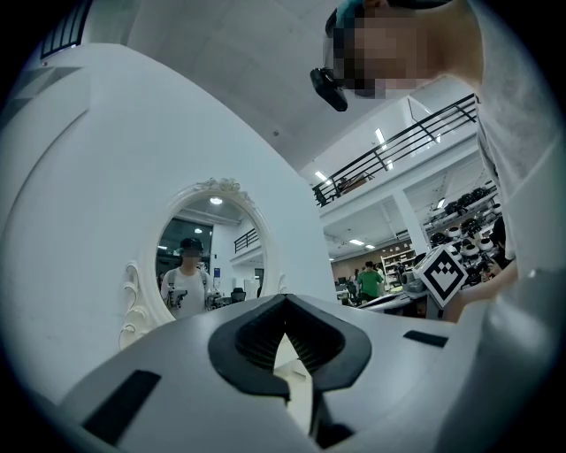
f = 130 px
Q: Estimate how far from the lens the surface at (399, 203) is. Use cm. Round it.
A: 212 cm
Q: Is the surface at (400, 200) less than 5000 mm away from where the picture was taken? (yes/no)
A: yes
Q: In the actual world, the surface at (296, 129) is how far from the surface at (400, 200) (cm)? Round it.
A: 355 cm
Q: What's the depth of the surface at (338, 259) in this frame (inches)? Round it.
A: 227 in
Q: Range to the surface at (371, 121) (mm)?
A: 3027 mm
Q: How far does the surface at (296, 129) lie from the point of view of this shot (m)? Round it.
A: 3.69 m
